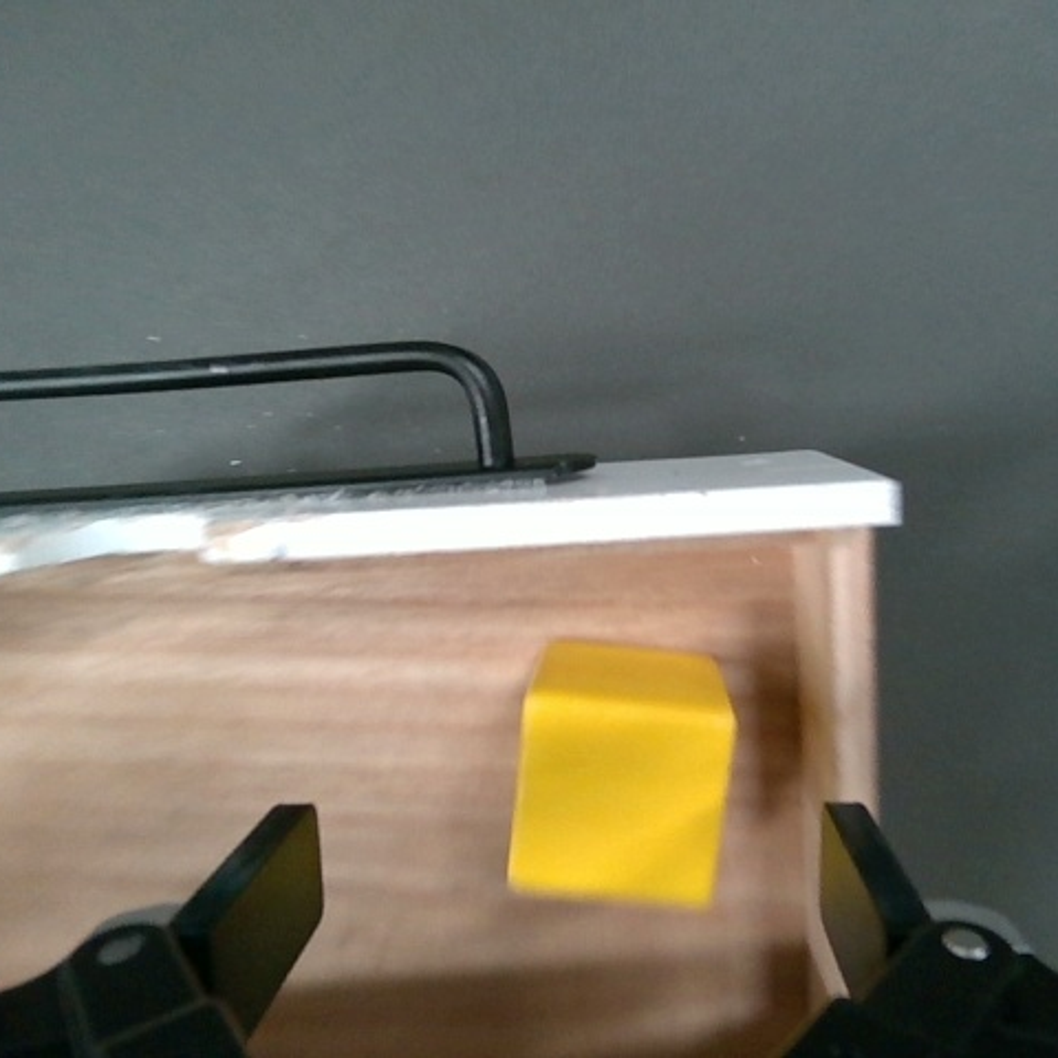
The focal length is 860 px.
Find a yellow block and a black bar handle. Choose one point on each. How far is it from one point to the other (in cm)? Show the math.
Yellow block: pixel (627, 728), depth ≈ 19.4 cm
Black bar handle: pixel (386, 358), depth ≈ 19.8 cm
Offset across the image ≈ 10.2 cm
Depth offset = 19.8 - 19.4 = 0.4 cm
Straight-line distance = √(offset across the image² + depth offset²) = √(10.2² + 0.4²) = 10.2 cm
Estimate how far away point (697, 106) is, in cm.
32.5
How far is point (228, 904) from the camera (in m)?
0.118
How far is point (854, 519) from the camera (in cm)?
16.9
